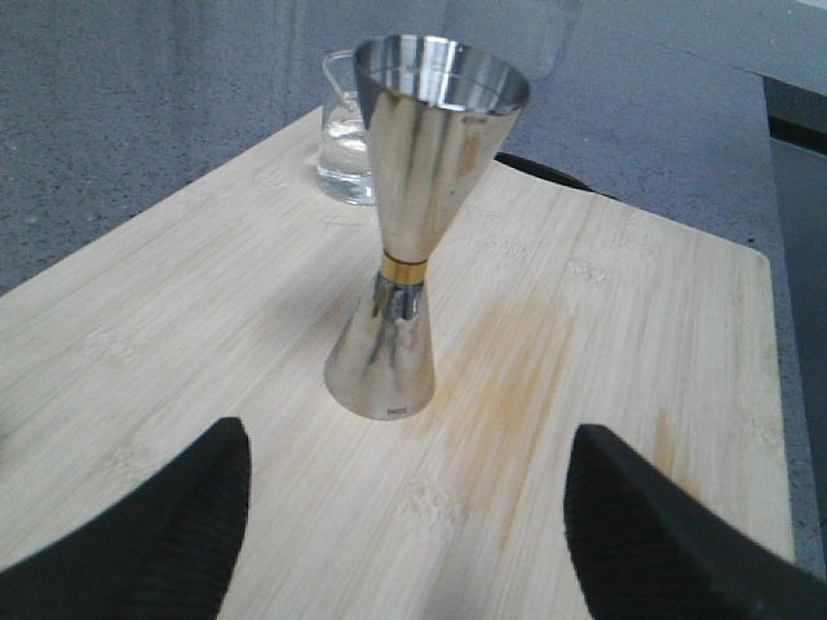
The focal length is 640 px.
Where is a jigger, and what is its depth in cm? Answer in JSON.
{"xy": [449, 128], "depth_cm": 15.1}
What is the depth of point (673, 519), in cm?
8.1
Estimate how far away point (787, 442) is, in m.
0.266
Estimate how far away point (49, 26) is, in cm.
45.7
